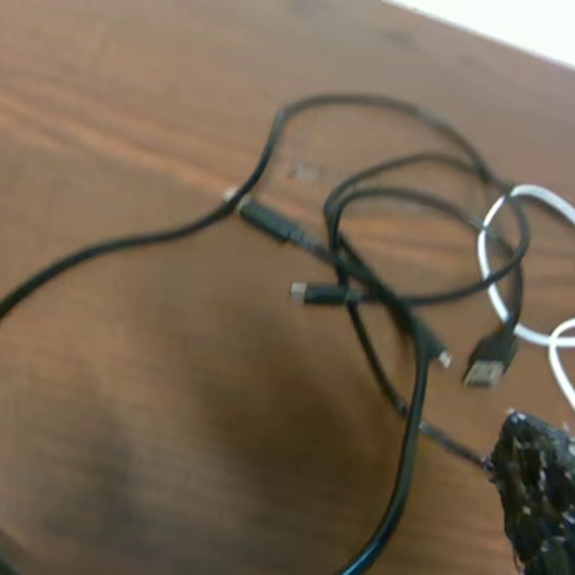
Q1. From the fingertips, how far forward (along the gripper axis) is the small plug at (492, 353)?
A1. 13.3cm

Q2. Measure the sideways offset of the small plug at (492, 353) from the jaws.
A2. 12.4cm right

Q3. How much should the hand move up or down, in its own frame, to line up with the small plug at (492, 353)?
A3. 5.7cm down

